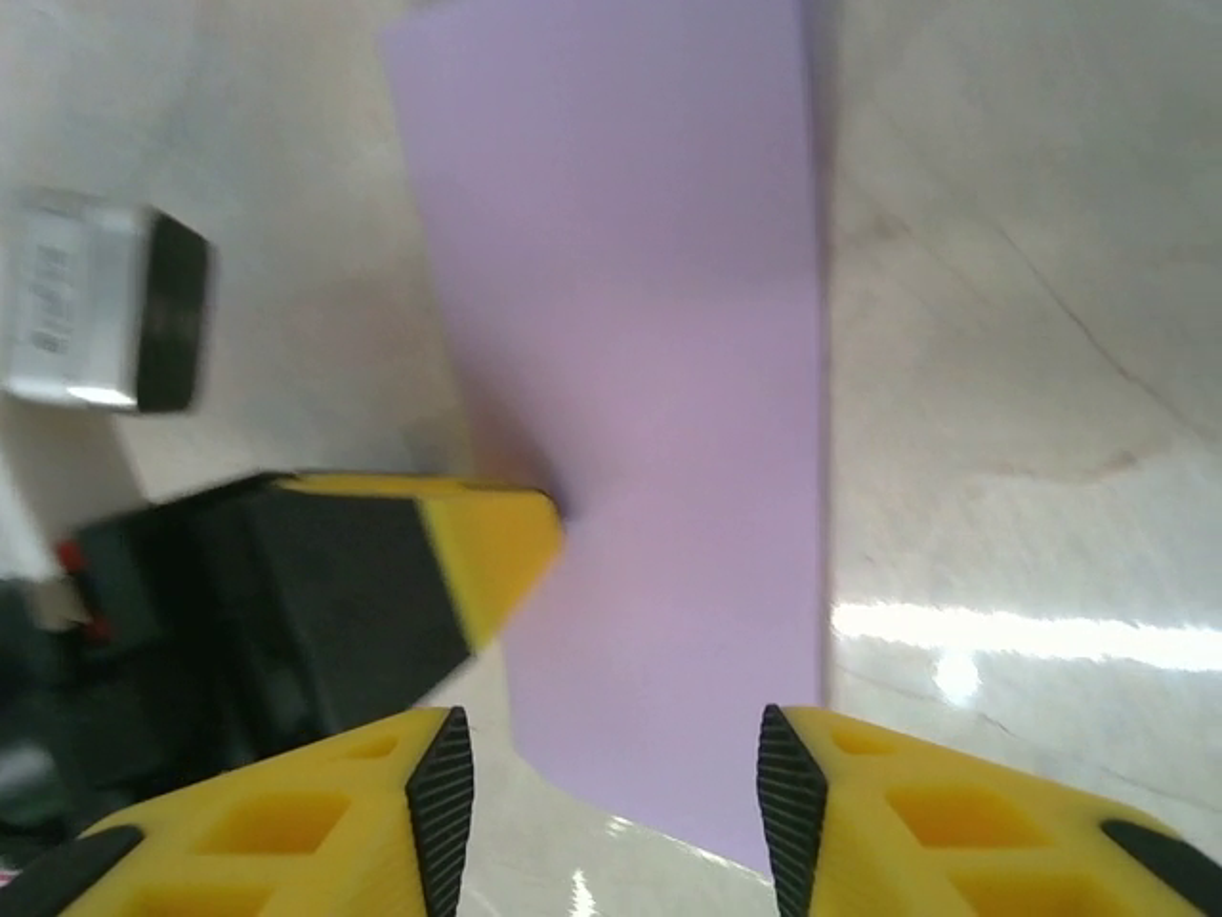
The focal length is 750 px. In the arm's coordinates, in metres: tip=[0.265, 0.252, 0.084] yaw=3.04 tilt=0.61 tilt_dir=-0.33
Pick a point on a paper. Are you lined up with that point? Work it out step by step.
Paper: pixel (650, 383)
Going straight down, the gripper lands at: (823, 529)
Gap right in the image ≈ -0.041 m
Gap up in the image ≈ 0.025 m
Image right, in the arm's axes = (cos(yaw), sin(yaw)) = (cos(3.04), sin(3.04)) = (-0.995, 0.101)
Image up, in the arm's axes = (-sin(yaw), cos(yaw)) = (-0.101, -0.995)
Move = gap right × image right + gap up × image up = -0.041 × (-0.995, 0.101) + 0.025 × (-0.101, -0.995) = (0.038, -0.029) m
Goal = tip + move = (0.265, 0.252) + (0.038, -0.029) = (0.303, 0.223) m
Length of the move = √(0.038² + (-0.029)²) = 0.048 m
Lined up (within 0.02 m)? 0.048 ≥ 0.02, so no
